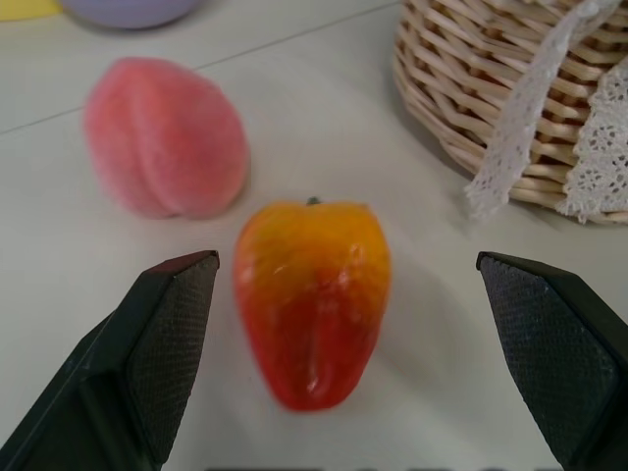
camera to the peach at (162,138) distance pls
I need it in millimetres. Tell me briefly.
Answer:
146 millimeters or so.
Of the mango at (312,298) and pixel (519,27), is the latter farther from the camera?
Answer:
Yes
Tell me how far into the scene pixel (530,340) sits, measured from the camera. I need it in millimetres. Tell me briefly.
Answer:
Roughly 79 millimeters.
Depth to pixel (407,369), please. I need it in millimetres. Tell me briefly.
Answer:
135 millimeters, roughly.
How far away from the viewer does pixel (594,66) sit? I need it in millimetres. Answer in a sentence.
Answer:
The camera is 131 millimeters from pixel (594,66).
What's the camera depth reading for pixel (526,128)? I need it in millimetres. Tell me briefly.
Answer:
About 142 millimeters.
